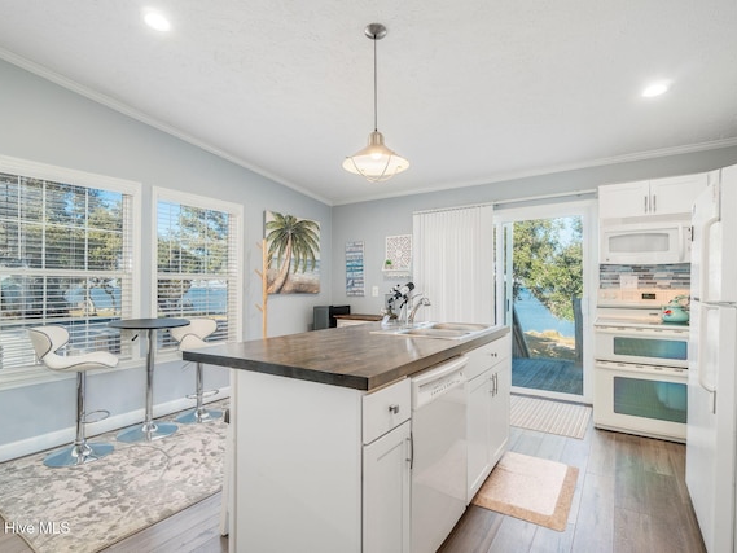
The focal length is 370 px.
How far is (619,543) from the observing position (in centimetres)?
182

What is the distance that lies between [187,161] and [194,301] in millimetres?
1437

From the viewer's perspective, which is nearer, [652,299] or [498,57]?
[498,57]

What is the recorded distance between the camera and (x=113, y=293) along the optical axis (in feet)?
10.7

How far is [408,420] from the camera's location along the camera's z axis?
1473mm

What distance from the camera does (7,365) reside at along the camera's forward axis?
2.66m

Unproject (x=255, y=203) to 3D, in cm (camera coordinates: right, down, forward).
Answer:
(-137, -88, 453)

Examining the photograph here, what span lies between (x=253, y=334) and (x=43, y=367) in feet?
6.51

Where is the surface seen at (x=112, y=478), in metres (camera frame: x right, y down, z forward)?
(-1.64, 1.29, 2.38)

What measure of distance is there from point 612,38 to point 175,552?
3.50 m

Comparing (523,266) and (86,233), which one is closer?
(86,233)

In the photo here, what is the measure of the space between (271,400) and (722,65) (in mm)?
3226

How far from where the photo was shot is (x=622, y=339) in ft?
10.5

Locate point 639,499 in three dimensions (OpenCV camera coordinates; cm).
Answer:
(159, 131, 220)

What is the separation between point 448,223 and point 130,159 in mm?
3454

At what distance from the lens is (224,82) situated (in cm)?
275

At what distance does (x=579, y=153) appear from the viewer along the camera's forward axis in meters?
3.73

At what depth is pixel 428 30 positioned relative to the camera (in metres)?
2.11

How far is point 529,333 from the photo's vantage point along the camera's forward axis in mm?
4436

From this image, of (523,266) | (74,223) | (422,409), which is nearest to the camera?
(422,409)

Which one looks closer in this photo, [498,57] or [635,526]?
[635,526]

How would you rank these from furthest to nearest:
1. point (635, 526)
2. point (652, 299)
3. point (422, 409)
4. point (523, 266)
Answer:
point (523, 266) → point (652, 299) → point (635, 526) → point (422, 409)

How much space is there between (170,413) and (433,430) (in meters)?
3.03
